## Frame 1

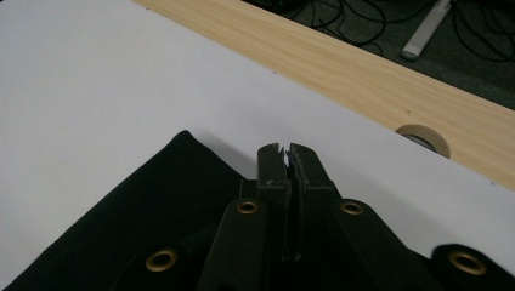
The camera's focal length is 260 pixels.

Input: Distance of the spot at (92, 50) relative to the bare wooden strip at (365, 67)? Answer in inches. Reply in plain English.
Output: They're about 12.2 inches apart.
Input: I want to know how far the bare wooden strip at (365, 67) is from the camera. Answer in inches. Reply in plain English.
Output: Roughly 11.2 inches from the viewpoint.
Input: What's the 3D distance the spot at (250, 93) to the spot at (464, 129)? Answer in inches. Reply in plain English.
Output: 7.8 inches
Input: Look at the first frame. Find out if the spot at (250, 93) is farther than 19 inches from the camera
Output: no
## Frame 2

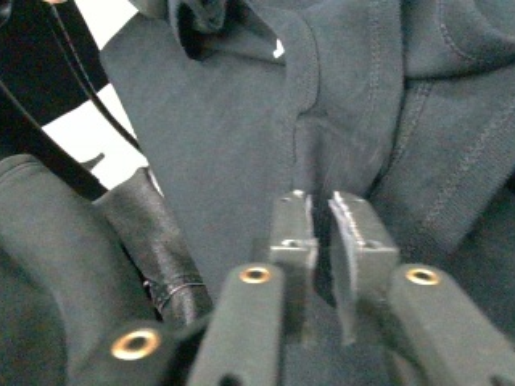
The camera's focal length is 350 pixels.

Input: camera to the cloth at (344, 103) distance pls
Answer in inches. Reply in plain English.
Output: About 5.4 inches from the camera.
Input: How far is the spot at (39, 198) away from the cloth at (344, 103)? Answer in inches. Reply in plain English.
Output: I get 9.7 inches.
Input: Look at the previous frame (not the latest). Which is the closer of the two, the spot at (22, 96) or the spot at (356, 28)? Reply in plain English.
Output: Closer: the spot at (22, 96)
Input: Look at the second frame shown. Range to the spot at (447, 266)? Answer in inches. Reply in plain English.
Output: The camera is 4.1 inches from the spot at (447, 266).
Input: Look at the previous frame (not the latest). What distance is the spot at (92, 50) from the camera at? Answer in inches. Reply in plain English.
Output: About 12.1 inches from the camera.
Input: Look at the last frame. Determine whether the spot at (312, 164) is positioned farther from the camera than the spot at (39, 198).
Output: no
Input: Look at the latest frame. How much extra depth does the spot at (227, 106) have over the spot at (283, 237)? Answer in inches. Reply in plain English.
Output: The spot at (227, 106) is farther by 5.0 inches.
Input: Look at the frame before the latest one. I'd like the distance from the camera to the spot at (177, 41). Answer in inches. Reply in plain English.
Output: 11.8 inches, roughly.
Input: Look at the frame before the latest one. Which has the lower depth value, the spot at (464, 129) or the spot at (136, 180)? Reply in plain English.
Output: The spot at (136, 180) is closer to the camera.
